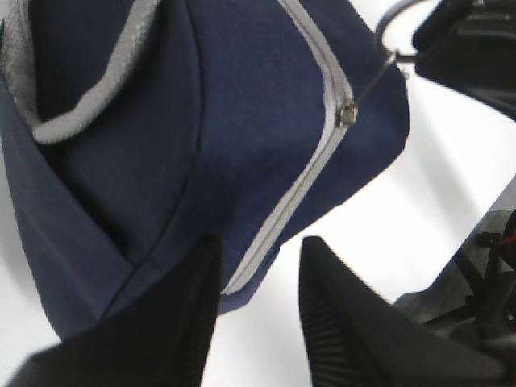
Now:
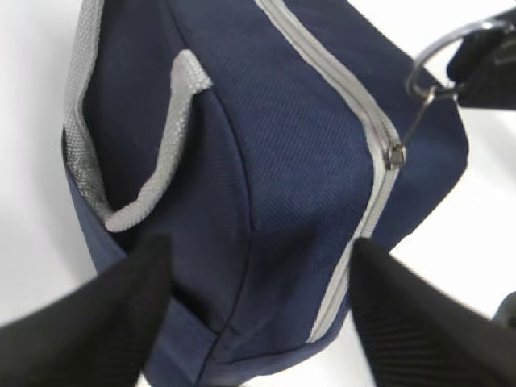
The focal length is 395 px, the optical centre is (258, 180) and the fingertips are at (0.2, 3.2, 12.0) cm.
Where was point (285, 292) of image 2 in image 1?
[214, 230]
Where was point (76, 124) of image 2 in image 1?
[18, 20]
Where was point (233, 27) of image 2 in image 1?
out of view
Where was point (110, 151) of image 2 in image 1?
[52, 61]
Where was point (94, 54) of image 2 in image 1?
out of view
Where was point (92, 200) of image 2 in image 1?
[21, 107]
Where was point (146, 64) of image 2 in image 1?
out of view
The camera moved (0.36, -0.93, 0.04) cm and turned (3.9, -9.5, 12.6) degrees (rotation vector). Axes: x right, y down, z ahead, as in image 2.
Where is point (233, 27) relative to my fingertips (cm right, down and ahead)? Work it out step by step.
In image 1: out of view, so can't triangulate
Depth by eye ≈ 16.0 cm
Right of the camera = (x - centre x) · depth / focal length = (233 - 258) · 16.0 / 395 = -1.0 cm
Down from the camera = (y - centre y) · depth / focal length = (27 - 180) · 16.0 / 395 = -6.2 cm
From the fingertips = (right, down, depth) - fingertips = (-1.0, -6.2, 16.0) - (0.2, 3.2, 12.0) = (-1.2, -9.4, 4.0) cm
Between the fingers? no
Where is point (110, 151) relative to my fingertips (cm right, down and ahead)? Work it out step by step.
In image 1: (52, 61)
Lens distortion: small
Corrected for the turn = (52, 61) rotated by (-3.9, 9.5, -12.6) degrees = (115, 134)
Parallax in y = 134 - 151 = -17 px
Pixels from centre = 134 - 180 = -46 px
Depth = (focal length · move down - pixels from centre · move ahead) / parallax = (395 · (-0.93) - (-46) · 0.04) / (-17) = (-367.35 - (-1.84)) / (-17) = -365.51 / (-17) = 21.5 cm
Right of the camera = (x - centre x) · depth / focal length = (110 - 258) · 21.5 / 395 = -8.1 cm
Down from the camera = (y - centre y) · depth / focal length = (151 - 180) · 21.5 / 395 = -1.6 cm
From the fingertips = (right, down, depth) - fingertips = (-8.1, -1.6, 21.5) - (0.2, 3.2, 12.0) = (-8.3, -4.8, 9.5) cm
Between the fingers? no
